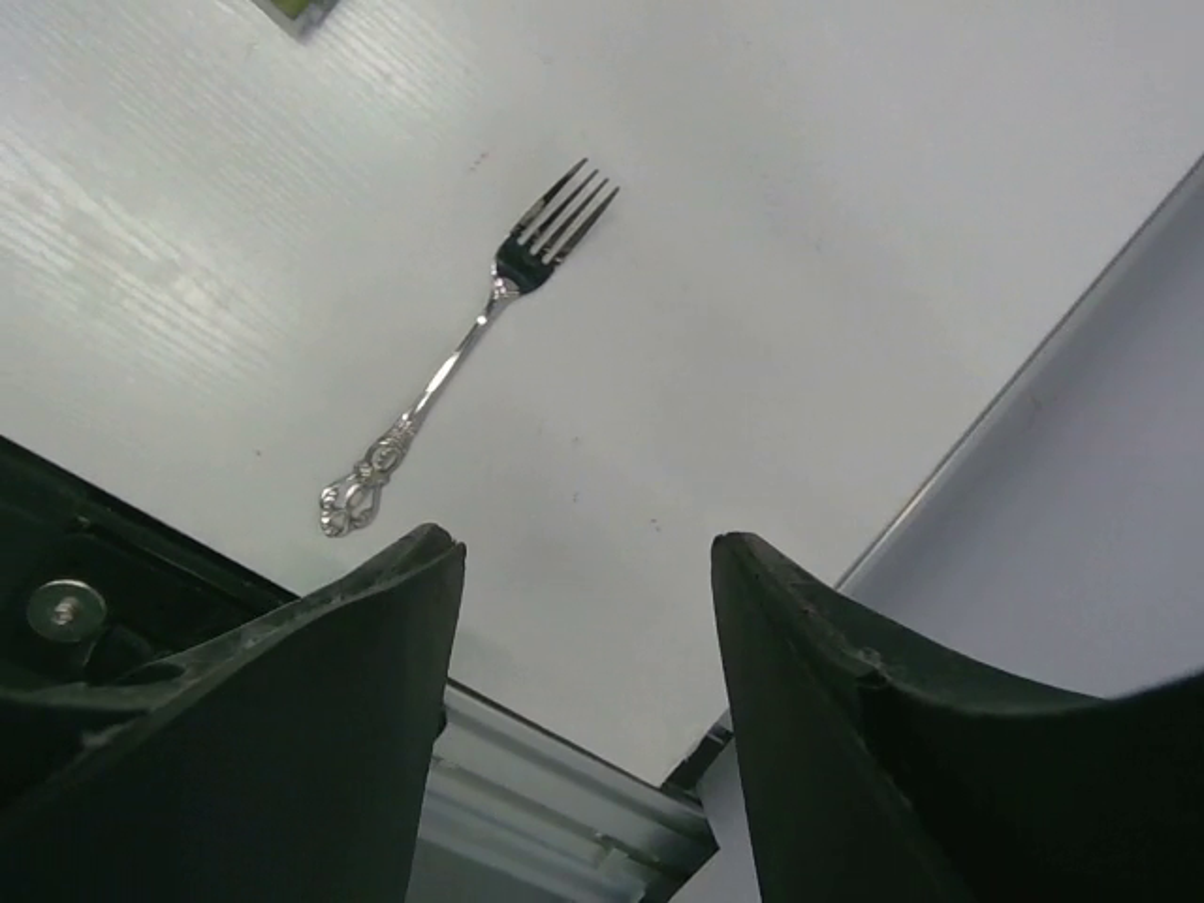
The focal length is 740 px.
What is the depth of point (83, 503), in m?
0.315
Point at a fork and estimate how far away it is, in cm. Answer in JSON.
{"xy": [540, 239], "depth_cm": 32.8}
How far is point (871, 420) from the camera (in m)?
0.404
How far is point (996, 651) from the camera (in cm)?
38.7
